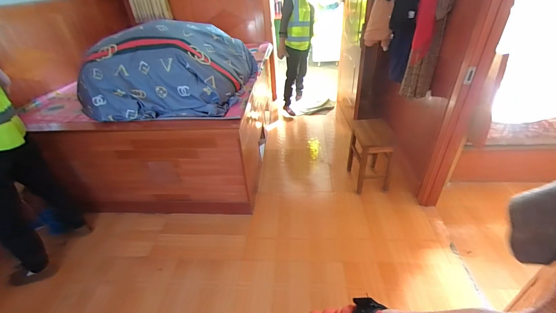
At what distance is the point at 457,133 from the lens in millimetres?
1440

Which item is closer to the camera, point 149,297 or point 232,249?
point 149,297

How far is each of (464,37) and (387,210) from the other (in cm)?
107.0

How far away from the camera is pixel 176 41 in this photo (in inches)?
56.63

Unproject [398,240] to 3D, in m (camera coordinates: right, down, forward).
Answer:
(0.731, 0.508, 1.608)

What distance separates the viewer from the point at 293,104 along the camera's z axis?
112.23 inches

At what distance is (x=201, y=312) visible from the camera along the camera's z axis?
4.528 feet

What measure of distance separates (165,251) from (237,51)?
4.412 ft

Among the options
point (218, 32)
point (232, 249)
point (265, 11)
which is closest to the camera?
point (232, 249)

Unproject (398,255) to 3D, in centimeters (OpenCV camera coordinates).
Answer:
(69.9, 56.9, 153.7)

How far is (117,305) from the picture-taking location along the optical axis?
131.2 centimetres

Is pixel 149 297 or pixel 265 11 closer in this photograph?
pixel 149 297

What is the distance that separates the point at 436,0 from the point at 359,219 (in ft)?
4.266

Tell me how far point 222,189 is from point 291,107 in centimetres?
138.4

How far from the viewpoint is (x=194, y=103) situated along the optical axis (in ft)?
5.022

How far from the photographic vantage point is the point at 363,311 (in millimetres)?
233

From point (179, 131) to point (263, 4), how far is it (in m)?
1.746

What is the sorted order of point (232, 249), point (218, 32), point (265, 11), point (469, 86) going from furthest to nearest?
point (265, 11) > point (218, 32) > point (232, 249) > point (469, 86)

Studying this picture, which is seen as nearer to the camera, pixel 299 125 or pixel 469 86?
pixel 469 86

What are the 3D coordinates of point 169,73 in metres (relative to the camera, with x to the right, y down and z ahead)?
(-0.588, -0.451, 1.442)

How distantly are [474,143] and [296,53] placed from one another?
1703mm

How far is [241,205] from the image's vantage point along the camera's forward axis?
1.782m

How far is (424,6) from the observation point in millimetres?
1462
